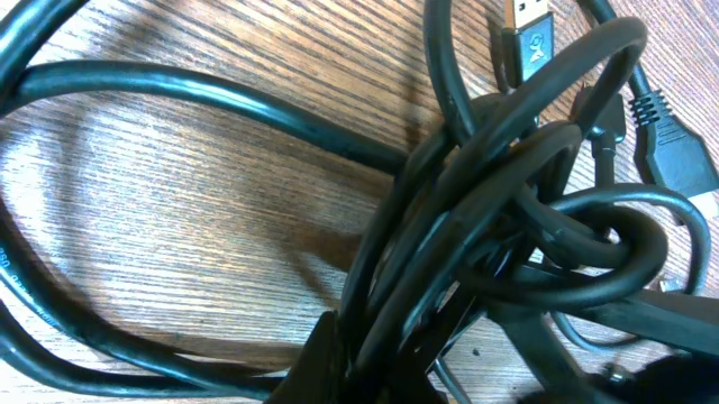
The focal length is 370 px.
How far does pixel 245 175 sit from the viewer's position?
3.98 inches

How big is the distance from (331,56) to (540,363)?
0.322ft

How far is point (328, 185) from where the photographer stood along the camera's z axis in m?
0.112

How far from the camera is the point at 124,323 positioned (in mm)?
99

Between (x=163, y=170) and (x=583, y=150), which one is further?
(x=583, y=150)

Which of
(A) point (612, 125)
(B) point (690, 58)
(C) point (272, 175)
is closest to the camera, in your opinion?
(C) point (272, 175)

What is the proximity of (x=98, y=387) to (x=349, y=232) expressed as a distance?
0.082 metres

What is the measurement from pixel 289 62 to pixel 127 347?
89mm

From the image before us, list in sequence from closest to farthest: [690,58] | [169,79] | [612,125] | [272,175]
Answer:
[169,79] → [272,175] → [612,125] → [690,58]

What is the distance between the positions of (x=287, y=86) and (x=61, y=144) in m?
0.054

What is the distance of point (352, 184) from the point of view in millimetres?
116

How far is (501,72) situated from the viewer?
0.127 metres

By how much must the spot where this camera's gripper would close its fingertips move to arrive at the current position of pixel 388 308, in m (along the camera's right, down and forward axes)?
(0.007, -0.012, -0.020)

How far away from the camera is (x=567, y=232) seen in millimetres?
80

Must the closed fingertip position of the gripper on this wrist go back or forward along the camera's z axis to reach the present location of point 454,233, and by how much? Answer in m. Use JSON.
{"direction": "back", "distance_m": 0.025}

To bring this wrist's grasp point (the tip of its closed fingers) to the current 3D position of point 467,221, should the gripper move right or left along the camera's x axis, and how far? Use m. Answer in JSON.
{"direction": "right", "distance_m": 0.022}

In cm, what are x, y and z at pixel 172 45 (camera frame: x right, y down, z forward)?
(-4.4, -3.7, 8.5)

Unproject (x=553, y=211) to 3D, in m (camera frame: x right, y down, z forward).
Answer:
(0.042, 0.002, 0.080)

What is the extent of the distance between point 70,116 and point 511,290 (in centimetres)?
10.8

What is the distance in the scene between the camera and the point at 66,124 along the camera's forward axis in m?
0.081

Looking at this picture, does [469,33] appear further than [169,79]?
Yes

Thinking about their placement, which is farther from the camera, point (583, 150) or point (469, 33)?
point (583, 150)

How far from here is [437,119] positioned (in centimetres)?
12.2

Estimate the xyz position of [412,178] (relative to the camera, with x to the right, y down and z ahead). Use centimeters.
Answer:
(1.4, -0.6, 9.4)

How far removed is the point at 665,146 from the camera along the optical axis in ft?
0.506

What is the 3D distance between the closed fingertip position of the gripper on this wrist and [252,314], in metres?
0.038
